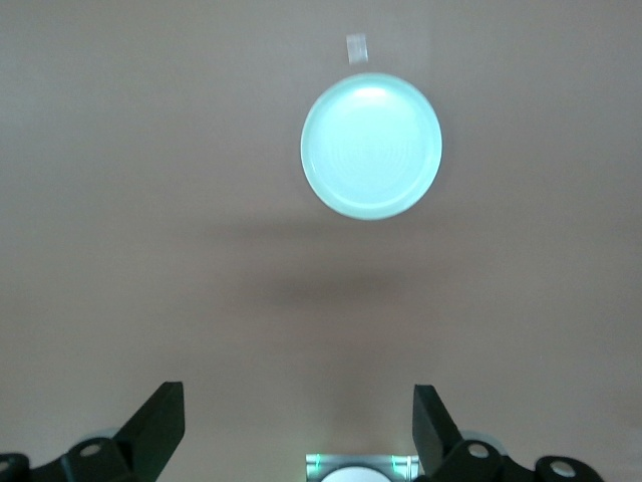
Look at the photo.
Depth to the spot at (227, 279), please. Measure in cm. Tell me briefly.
Roughly 57.1 cm.
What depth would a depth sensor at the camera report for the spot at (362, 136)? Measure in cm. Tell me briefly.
The spot at (362, 136) sits about 50.6 cm away.
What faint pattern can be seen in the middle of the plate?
Fine concentric rings
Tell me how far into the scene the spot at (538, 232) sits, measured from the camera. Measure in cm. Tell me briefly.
Maybe 53.1 cm.
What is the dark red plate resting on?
The plate is pale turquoise, not dark red; it's on a greyish-beige surface.
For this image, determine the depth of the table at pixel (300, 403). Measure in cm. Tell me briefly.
The camera is 61.7 cm from the table at pixel (300, 403).
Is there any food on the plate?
No, it's empty.
